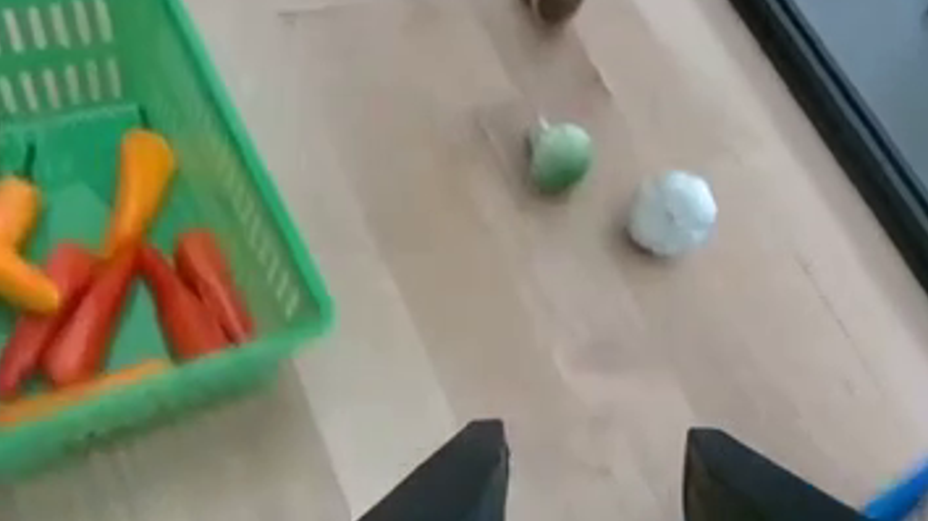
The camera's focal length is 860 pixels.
Would the green basket at (51, 53) need to move right or left in this photo to end up aligned with the gripper? -> right
Would the white bulb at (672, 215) be close enough for the gripper fingertips to reach if they can move at most 0.1 m in a straight line? Reply YES or NO. -> NO
To decrease the distance from the green basket at (51, 53), which vertical direction in the image should the gripper take? -> up
